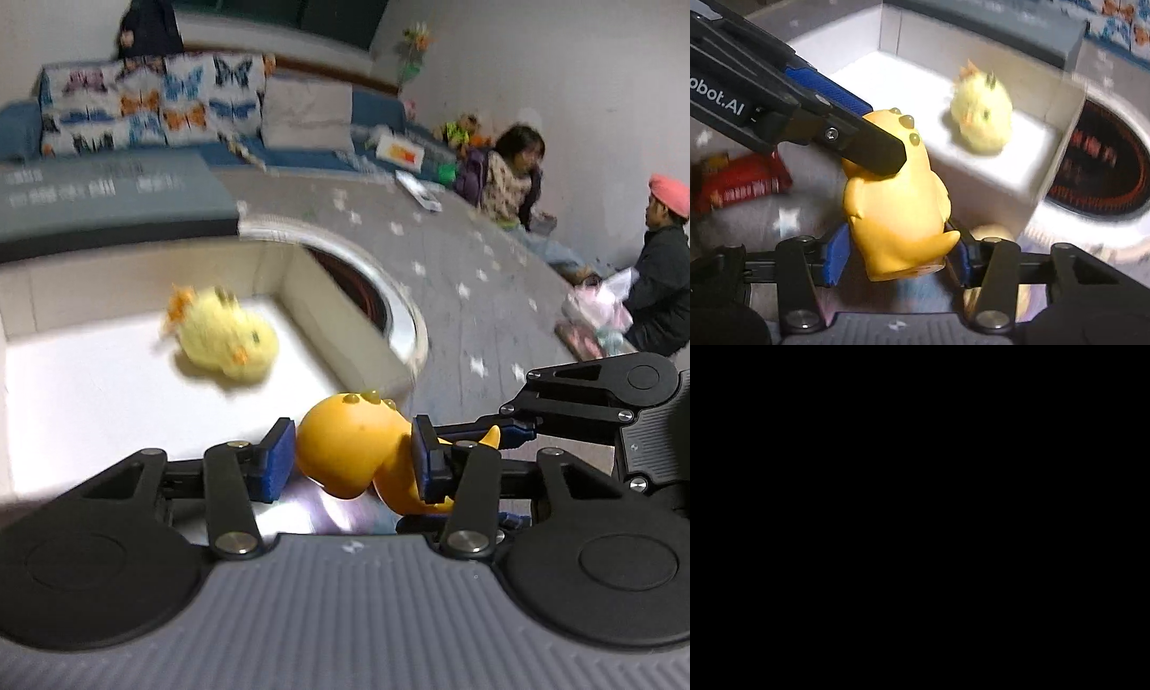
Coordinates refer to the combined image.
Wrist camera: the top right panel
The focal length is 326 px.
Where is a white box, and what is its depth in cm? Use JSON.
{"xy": [984, 188], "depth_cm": 20.3}
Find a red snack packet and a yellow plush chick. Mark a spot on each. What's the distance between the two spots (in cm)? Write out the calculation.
Red snack packet: pixel (740, 184), depth ≈ 23.8 cm
Yellow plush chick: pixel (979, 115), depth ≈ 28.2 cm
Gap in the image plane ≈ 20.7 cm
Depth gap = 28.2 − 23.8 = 4.4 cm
Total distance = √(gap in the image plane² + depth gap²) = √(20.7² + 4.4²) = 21.2 cm
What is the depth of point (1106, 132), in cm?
34.7
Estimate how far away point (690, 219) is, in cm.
23.4
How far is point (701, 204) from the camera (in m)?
0.224
